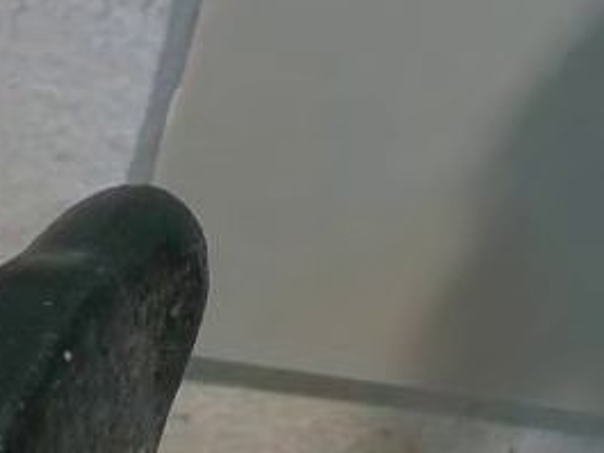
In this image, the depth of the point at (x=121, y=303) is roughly 79 mm.
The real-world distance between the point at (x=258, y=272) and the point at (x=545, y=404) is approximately 70 mm.
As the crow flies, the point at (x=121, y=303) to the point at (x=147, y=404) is 15 mm.
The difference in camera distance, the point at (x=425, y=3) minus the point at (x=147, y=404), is 59 mm.
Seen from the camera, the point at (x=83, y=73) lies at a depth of 156 mm.
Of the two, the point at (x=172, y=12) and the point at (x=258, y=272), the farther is the point at (x=258, y=272).
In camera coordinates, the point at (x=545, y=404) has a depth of 197 mm.
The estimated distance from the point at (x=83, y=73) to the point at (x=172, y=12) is 18 mm.
